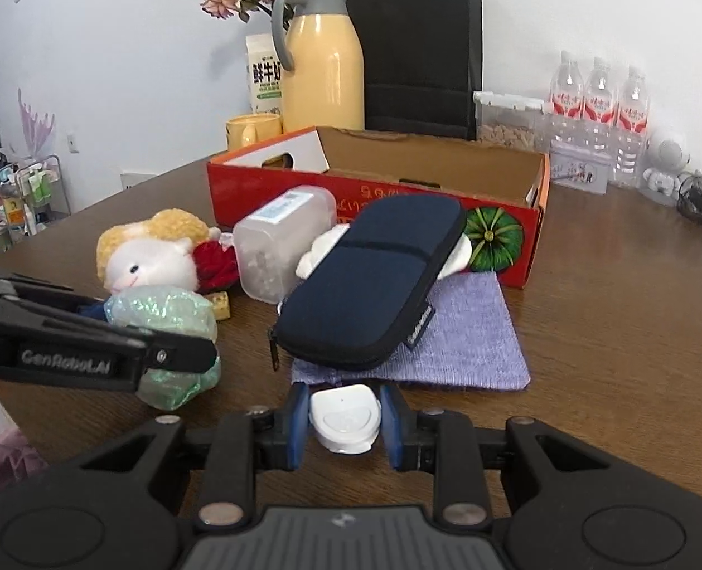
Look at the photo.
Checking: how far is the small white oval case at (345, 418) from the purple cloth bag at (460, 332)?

Around 136 mm.

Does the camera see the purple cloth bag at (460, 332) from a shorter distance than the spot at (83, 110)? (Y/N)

Y.

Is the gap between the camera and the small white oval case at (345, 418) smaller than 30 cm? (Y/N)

Y.

